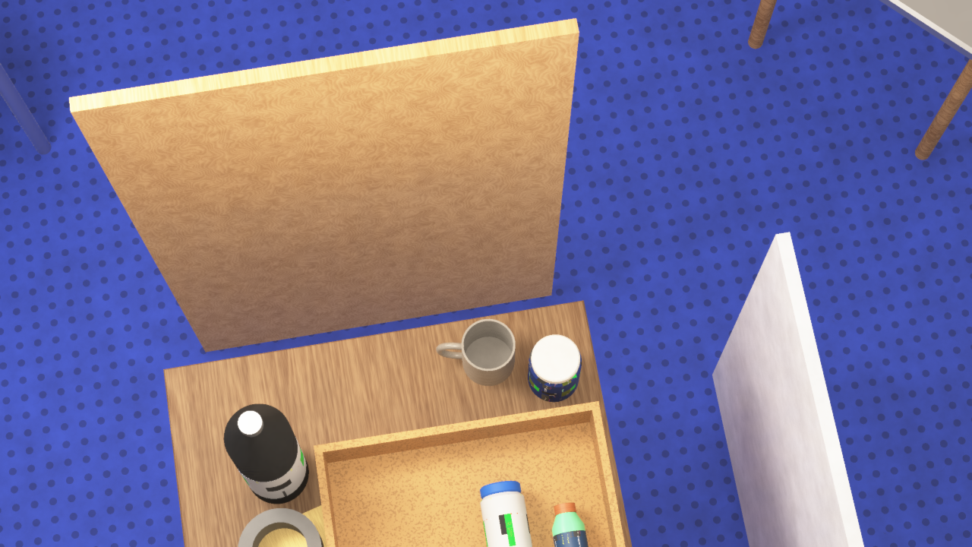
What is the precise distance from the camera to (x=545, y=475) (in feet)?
8.355

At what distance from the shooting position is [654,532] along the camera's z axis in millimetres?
3161

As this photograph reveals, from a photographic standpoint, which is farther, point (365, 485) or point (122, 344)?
point (122, 344)

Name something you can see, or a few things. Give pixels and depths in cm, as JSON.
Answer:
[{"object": "jar", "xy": [505, 515], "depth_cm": 246.7}]

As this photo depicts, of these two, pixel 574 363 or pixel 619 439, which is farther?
pixel 619 439

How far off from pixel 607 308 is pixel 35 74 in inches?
46.48

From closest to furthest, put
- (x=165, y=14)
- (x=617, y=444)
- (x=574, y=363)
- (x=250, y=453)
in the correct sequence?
(x=250, y=453)
(x=574, y=363)
(x=617, y=444)
(x=165, y=14)

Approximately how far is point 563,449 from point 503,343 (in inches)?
7.00

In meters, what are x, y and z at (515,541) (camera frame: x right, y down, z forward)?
(0.040, 0.365, 2.457)

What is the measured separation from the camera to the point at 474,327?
254.3cm

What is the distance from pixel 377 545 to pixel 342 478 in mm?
107

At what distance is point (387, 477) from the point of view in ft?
8.355

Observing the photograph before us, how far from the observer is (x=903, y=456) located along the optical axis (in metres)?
3.202

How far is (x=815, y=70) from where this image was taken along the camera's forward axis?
3436mm

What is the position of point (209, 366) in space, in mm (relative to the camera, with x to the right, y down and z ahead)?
(-400, 134, 2601)

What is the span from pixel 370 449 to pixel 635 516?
0.802 m

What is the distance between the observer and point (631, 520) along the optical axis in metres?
3.168

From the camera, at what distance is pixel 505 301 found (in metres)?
3.283
